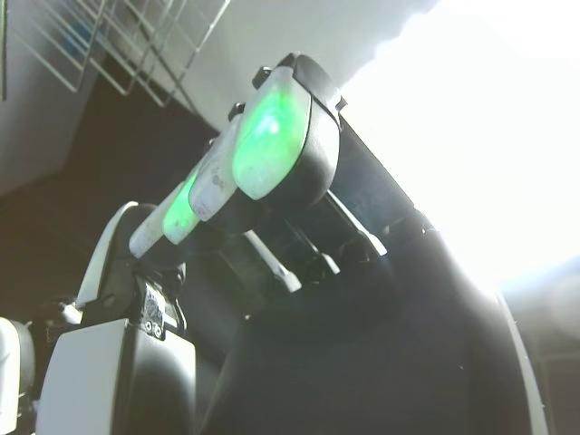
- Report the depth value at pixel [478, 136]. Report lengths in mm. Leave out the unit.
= 453
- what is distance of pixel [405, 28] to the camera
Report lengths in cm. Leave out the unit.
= 37.9
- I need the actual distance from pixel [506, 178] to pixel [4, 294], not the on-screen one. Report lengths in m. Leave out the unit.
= 1.083
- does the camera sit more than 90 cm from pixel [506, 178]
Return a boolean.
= False
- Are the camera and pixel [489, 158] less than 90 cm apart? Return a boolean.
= True
